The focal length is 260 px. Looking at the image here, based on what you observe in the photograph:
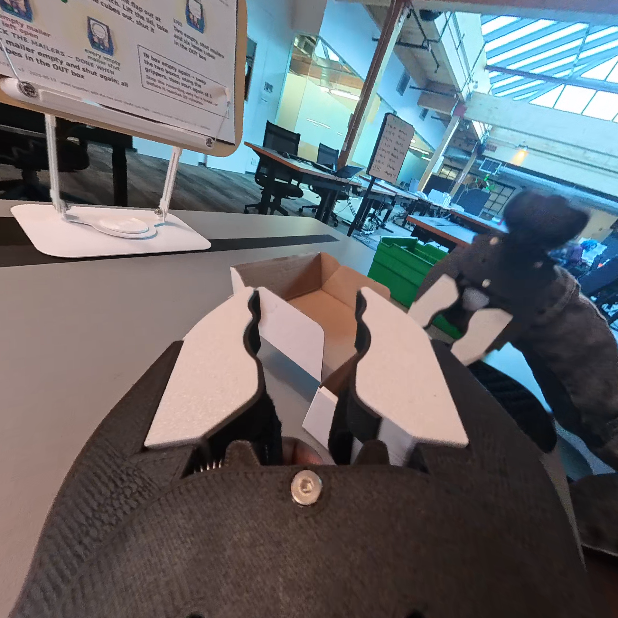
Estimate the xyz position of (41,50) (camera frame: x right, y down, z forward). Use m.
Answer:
(-0.262, -0.253, 0.254)

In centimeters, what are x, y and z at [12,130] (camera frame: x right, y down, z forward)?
(-135.1, -81.5, 118.1)

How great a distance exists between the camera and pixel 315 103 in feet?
16.319

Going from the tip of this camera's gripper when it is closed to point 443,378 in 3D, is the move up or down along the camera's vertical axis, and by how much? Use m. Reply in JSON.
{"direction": "down", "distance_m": 0.030}

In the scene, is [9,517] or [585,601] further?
[9,517]

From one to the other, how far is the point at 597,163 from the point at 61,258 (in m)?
7.713

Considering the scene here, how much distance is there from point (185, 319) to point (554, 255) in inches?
194.12

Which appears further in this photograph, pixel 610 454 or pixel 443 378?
pixel 610 454

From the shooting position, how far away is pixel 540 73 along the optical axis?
15.293 feet

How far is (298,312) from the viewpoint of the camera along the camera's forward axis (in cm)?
20.3

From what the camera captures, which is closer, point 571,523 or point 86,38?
point 571,523

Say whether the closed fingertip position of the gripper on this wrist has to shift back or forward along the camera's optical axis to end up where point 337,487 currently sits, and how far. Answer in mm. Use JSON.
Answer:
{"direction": "back", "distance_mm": 94}

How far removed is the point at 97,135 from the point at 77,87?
53.13 inches

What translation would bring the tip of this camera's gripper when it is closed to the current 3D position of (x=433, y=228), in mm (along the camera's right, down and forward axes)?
(809, -513, 1545)

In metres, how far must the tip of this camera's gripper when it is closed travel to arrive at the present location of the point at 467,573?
0.118

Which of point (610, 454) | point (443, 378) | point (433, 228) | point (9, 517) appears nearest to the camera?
point (443, 378)

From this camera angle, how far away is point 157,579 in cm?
3.9

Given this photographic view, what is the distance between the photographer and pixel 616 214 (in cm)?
482.6

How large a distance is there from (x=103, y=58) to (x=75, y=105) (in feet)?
0.216

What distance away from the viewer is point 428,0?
3332 millimetres

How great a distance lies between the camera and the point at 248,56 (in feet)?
13.957

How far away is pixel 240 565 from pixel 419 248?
74.2 cm

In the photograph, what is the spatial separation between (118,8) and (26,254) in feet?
0.955

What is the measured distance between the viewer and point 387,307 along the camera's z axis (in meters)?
0.109

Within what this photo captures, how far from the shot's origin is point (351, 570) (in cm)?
4.0

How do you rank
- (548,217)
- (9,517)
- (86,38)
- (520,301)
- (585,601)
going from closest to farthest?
(585,601)
(9,517)
(548,217)
(520,301)
(86,38)

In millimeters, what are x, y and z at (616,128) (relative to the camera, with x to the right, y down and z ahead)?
(5369, -3150, 4527)
